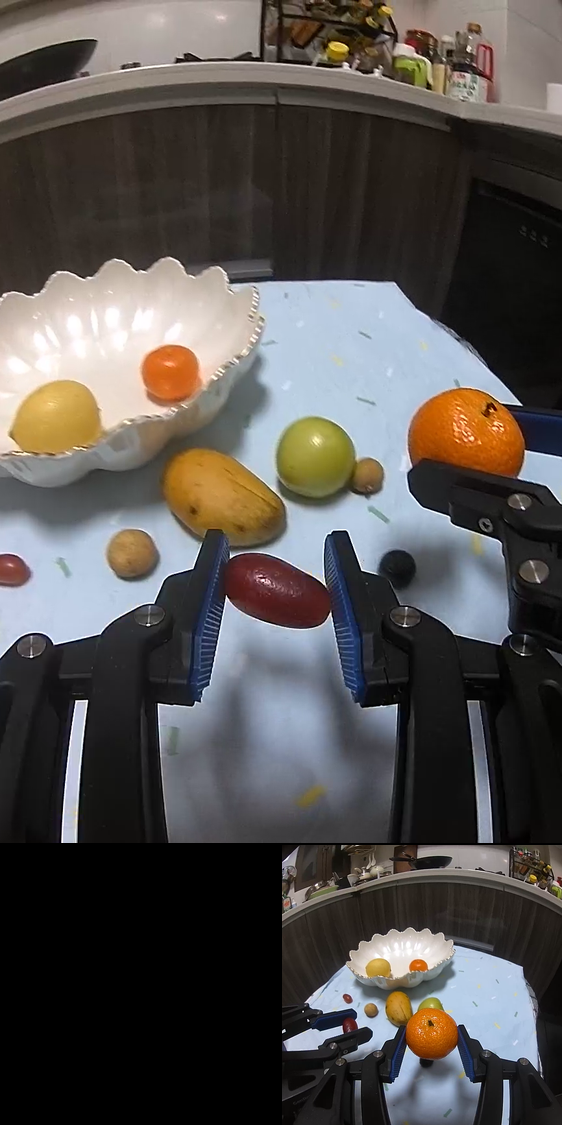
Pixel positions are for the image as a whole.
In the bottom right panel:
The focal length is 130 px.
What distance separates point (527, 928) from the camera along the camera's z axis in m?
0.453

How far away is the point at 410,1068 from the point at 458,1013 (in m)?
0.136

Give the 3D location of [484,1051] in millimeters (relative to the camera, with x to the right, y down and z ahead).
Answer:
(41, 43, 71)

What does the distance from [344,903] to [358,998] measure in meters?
0.853

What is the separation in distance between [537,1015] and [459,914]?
23.06 inches

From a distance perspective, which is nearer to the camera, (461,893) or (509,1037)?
(509,1037)

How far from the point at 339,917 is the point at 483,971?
0.952 metres

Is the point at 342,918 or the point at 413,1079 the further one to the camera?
the point at 342,918

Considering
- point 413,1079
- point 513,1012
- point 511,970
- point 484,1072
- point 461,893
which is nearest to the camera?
point 484,1072

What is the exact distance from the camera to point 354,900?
0.755 meters

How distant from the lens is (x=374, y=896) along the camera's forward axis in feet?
2.361

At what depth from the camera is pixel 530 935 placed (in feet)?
1.509

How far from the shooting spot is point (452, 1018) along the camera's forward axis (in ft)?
0.354

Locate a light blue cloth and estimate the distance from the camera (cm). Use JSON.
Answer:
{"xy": [494, 1000], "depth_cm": 25.8}

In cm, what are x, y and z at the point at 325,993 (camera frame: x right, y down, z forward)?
(-27.3, 1.8, 30.0)

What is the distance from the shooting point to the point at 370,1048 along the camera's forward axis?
7.57 inches

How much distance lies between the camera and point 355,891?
0.720 metres

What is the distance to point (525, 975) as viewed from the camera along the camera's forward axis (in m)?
0.593
